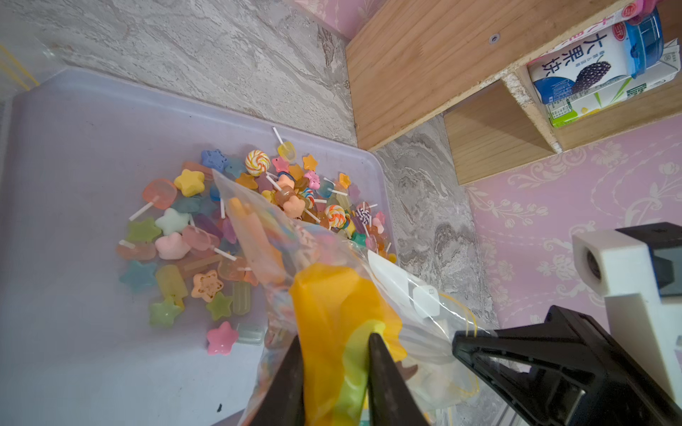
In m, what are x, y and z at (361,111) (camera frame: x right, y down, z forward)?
(0.039, -0.151, 0.393)

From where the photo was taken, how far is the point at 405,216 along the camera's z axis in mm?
440

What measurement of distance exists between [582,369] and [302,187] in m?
0.26

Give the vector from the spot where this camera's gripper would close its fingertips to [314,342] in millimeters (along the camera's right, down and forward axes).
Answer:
(-8, -9, -15)

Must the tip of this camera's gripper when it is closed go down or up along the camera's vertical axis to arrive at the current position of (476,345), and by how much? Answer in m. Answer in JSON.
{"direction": "down", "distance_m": 0.046}

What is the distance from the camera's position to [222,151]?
0.24m

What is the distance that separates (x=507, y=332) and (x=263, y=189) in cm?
24.2

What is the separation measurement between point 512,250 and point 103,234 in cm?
80.2

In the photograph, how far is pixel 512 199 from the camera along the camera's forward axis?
65.0 centimetres

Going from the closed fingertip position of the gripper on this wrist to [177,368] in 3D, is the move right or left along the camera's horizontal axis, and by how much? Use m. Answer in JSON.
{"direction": "left", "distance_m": 0.122}

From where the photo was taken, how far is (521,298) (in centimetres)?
63.0

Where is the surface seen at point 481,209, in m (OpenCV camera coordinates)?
(0.423, 0.001, 0.706)

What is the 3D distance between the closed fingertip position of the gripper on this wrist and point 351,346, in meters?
0.02

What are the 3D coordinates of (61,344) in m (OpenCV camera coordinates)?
(-0.171, 0.079, 0.148)

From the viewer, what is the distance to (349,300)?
0.290 ft

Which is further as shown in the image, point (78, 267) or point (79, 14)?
point (79, 14)

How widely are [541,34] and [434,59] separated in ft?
0.35

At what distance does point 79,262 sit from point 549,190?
0.83m

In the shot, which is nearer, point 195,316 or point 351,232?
point 195,316

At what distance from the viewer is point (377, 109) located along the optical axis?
0.37 m

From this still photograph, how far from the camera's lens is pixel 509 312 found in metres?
0.65

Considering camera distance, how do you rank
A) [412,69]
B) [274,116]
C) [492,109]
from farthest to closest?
1. [492,109]
2. [412,69]
3. [274,116]

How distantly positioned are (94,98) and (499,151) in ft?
2.30

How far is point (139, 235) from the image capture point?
0.18m

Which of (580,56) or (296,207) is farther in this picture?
(580,56)

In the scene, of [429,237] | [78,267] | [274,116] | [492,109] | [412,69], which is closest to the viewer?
[78,267]

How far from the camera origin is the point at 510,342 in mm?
173
